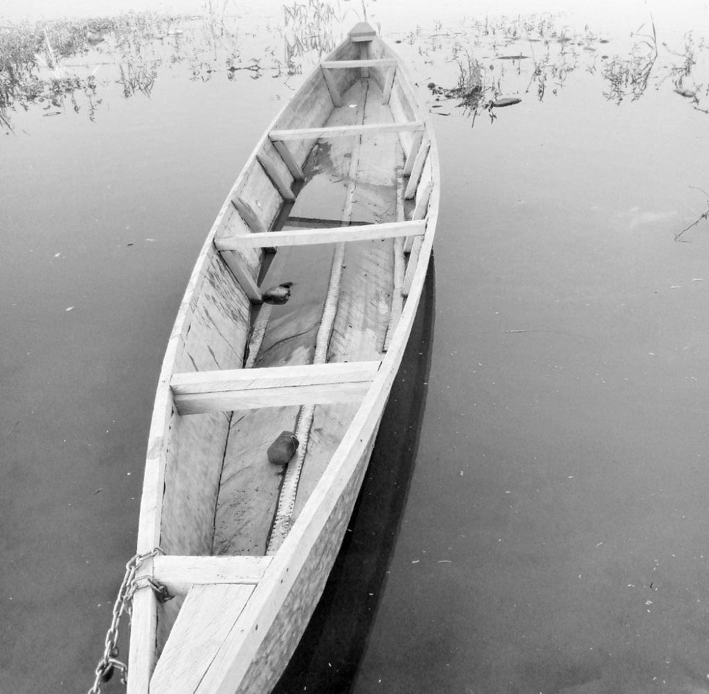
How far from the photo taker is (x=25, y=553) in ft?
9.50

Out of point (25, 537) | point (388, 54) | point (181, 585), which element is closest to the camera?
point (181, 585)

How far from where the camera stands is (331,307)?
3832mm

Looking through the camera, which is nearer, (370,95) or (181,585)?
(181,585)

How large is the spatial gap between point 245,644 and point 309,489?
3.53ft

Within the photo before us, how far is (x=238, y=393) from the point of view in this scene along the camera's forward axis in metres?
2.62

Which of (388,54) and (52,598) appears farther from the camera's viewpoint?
(388,54)

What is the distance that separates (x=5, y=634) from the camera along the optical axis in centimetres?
255

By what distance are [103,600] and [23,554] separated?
604 millimetres

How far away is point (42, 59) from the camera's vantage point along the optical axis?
1144 cm

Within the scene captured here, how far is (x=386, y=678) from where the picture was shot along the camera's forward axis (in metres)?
2.35

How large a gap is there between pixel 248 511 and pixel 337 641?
757 millimetres

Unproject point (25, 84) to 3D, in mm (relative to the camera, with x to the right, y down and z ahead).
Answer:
(-6486, -5174, 10078)

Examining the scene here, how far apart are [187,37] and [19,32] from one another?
4.54 meters

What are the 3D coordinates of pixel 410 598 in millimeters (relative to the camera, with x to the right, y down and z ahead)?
(292, 1299, 2643)

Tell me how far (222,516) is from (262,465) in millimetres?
326

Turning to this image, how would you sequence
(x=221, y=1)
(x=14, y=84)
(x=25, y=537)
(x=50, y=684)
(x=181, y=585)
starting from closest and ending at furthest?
(x=181, y=585) < (x=50, y=684) < (x=25, y=537) < (x=14, y=84) < (x=221, y=1)

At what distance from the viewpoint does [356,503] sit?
3.05 metres

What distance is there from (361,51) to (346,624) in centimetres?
839

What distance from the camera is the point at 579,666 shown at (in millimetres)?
2357

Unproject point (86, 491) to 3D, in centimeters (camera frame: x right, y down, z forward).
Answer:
(-168, 91, 321)

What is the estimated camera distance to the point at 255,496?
2607mm

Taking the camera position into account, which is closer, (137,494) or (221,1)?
(137,494)
